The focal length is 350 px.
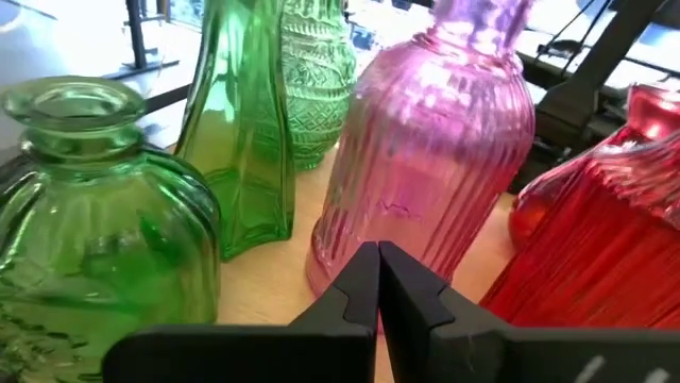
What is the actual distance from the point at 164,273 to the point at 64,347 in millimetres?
27

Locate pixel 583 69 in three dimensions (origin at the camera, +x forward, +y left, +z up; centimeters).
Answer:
(48.8, -34.5, 17.9)

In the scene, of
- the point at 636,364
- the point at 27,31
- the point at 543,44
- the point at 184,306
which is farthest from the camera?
the point at 27,31

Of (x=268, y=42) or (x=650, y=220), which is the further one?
(x=268, y=42)

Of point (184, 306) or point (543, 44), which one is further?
point (543, 44)

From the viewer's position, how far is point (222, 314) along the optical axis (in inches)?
5.10

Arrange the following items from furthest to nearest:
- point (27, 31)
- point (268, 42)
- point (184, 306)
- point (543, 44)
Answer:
point (27, 31) > point (543, 44) > point (268, 42) > point (184, 306)

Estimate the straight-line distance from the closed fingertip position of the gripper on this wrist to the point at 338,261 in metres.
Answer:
0.028

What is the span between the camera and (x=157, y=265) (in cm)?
9.1

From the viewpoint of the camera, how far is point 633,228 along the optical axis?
0.305ft

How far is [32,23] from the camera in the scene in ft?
9.174

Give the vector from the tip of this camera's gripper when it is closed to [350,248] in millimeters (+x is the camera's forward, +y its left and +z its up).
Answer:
(19, 7, -1)

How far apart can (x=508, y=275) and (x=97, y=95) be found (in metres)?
0.156

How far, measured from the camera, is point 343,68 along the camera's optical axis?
0.183m

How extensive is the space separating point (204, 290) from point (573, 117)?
544 millimetres

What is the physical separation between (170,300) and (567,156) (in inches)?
22.57

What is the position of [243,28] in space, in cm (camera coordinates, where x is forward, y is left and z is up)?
(11.8, 3.4, 5.7)

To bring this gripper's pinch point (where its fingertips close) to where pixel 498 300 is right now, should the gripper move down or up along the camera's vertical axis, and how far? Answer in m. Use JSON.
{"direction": "down", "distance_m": 0.026}

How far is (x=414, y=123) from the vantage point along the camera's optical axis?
99 mm

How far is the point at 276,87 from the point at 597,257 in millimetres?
124

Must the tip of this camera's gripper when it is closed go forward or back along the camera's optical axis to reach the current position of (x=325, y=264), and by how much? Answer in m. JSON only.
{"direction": "forward", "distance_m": 0.030}

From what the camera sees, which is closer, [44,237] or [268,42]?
[44,237]

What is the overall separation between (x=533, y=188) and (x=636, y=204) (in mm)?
113

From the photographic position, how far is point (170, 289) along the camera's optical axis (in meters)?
0.096

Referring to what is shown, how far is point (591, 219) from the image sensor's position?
0.104 m

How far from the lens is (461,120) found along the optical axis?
0.096 m

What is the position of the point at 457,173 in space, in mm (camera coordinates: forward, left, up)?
(103, -34, 6)
